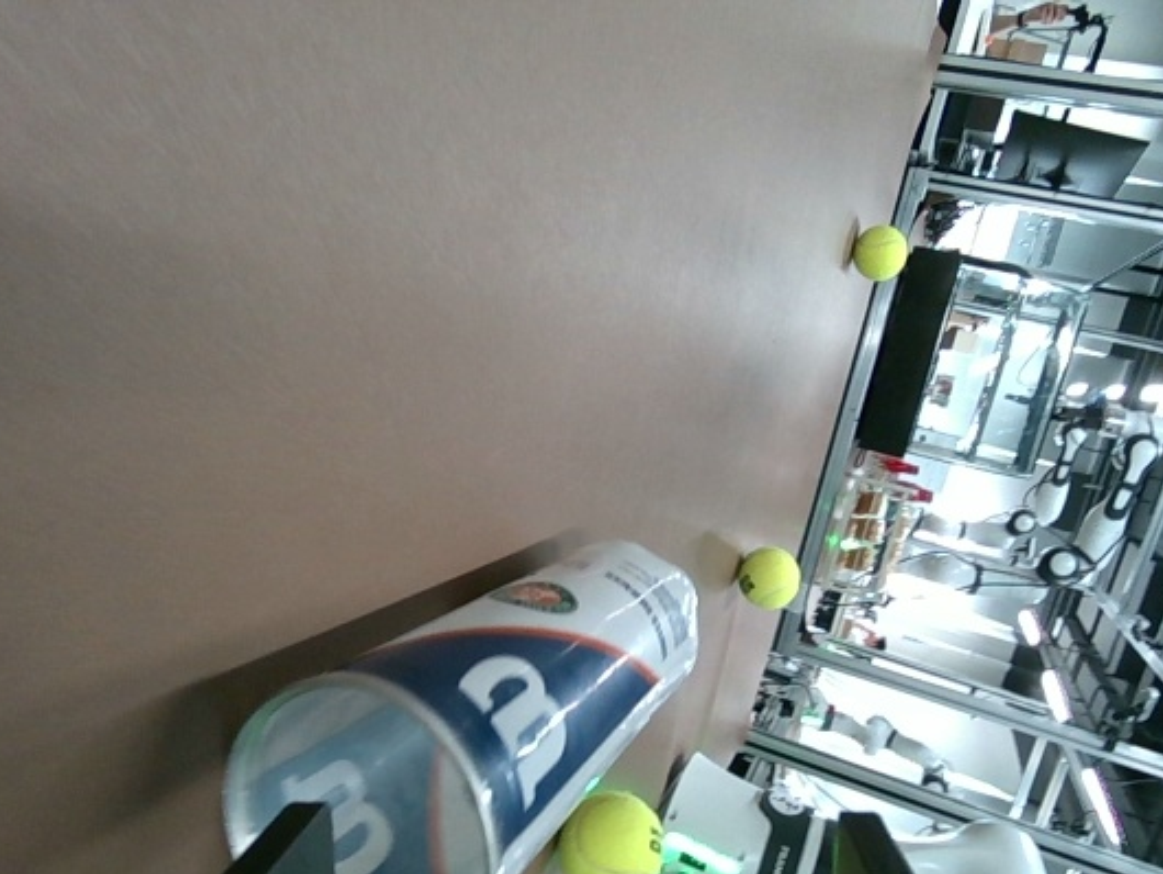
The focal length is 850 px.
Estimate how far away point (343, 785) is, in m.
0.210
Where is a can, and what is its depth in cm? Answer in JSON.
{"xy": [459, 741], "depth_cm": 19.9}
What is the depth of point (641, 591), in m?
0.310
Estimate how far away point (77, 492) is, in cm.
14.9
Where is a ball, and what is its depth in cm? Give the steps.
Position in the image: (611, 839)
Edges: (558, 848), (661, 848)
Apparent size = 661 - 558 = 103 px
Real size ~ 6.4 cm
Distance from the camera = focal length * real size / apparent size = 850 * 6.4 / 103 = 52.8 cm
